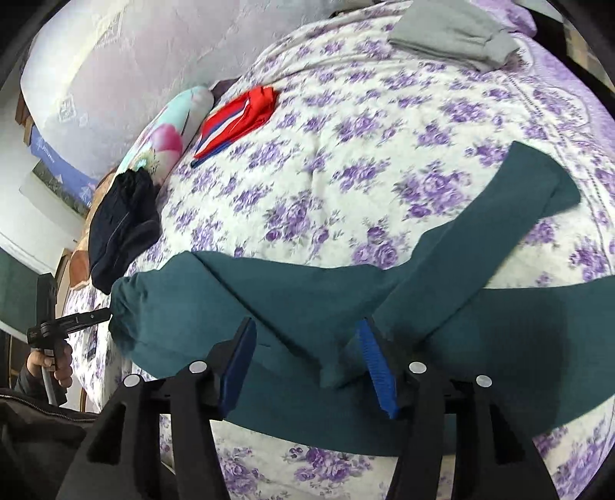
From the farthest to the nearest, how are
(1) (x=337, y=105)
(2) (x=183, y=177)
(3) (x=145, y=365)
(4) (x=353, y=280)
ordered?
(2) (x=183, y=177) > (1) (x=337, y=105) > (3) (x=145, y=365) > (4) (x=353, y=280)

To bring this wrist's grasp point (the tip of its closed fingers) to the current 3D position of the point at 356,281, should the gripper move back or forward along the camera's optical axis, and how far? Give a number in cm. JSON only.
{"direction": "forward", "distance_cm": 6.1}

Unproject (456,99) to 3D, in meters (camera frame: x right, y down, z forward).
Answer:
(0.216, -0.238, 0.234)

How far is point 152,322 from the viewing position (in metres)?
0.29

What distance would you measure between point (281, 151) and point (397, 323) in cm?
29.3

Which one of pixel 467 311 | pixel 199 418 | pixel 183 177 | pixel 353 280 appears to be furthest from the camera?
pixel 183 177

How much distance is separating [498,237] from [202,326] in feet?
0.97

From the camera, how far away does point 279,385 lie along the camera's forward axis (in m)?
0.18

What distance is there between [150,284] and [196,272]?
0.13 metres

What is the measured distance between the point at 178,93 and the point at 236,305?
2.770ft

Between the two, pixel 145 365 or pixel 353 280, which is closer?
pixel 353 280

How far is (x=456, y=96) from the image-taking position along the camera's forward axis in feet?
0.77

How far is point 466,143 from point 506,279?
16.5 centimetres

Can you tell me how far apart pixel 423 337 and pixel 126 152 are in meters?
1.26

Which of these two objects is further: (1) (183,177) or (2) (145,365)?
(1) (183,177)

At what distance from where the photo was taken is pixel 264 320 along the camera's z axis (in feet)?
0.68

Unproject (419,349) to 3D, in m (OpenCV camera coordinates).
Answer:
(0.079, 0.063, 0.149)

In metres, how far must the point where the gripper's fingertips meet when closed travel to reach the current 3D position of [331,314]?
0.06

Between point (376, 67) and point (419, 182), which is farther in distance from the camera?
point (376, 67)

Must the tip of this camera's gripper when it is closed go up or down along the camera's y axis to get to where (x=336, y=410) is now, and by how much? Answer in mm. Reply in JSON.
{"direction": "down", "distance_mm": 74}

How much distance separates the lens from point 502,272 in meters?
0.14

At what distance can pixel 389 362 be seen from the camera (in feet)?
0.26

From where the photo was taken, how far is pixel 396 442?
120 millimetres

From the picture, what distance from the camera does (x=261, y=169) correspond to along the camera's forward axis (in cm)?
33.3

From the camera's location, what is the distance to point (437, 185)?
0.652ft

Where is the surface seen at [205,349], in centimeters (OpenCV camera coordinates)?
(-11.0, 9.3, 22.4)

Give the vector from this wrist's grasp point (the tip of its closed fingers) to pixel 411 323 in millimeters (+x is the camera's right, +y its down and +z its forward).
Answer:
(72, 7, 24)
